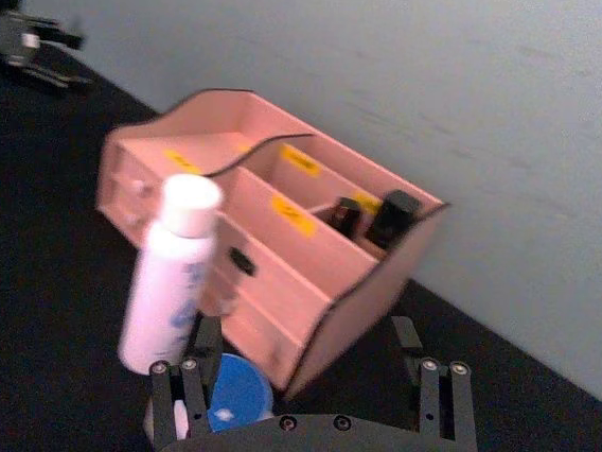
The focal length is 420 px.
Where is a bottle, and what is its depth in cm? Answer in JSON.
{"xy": [167, 282], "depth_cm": 25.3}
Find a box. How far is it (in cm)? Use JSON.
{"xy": [269, 262], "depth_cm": 31.3}
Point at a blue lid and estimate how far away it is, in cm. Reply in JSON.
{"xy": [234, 400], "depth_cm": 24.1}
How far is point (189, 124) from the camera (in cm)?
47.1
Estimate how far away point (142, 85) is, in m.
0.757
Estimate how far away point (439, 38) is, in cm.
46.1
